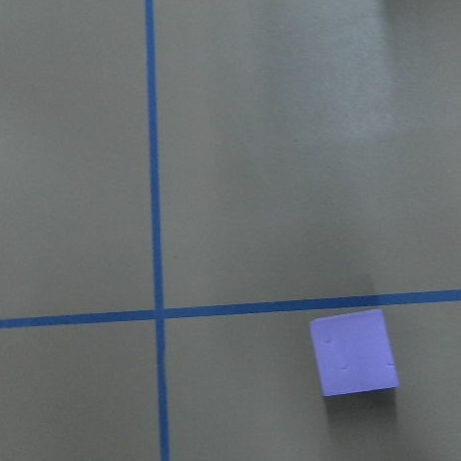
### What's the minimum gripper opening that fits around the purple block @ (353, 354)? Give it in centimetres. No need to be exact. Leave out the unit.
6

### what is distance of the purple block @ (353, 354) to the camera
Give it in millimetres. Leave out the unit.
402

